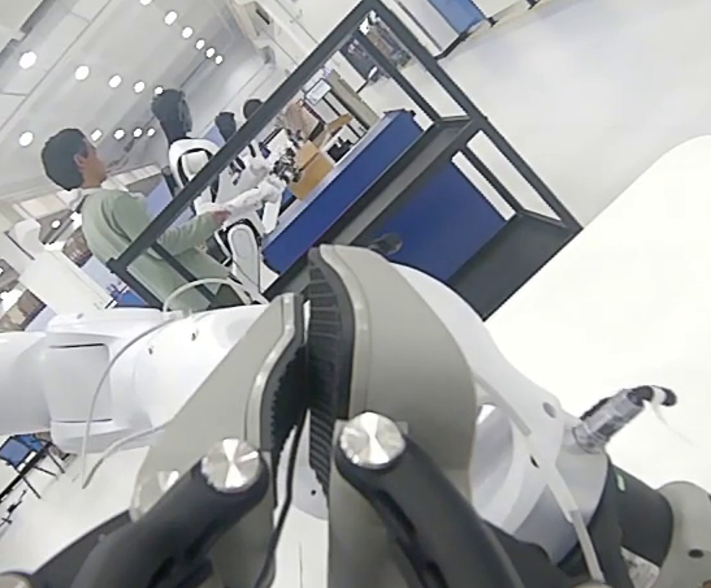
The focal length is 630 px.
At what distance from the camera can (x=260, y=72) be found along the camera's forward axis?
6.09 m

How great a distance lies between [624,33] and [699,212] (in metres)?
3.48

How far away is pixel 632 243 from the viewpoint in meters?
0.73

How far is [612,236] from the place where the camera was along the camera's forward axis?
0.77 meters

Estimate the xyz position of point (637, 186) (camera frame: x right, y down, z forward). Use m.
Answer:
(0.356, -0.135, 0.821)

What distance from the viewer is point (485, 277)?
1690 millimetres

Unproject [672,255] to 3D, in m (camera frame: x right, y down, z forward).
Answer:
(0.318, -0.039, 0.657)

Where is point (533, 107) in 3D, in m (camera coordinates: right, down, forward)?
(1.067, -1.108, 3.816)

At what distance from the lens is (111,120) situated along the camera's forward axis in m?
6.11

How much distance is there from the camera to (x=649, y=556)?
0.26 metres

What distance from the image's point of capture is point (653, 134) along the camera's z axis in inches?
98.43

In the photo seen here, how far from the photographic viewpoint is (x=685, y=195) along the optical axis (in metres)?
0.72

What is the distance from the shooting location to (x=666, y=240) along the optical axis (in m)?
0.69

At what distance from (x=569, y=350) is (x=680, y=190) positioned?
0.789ft
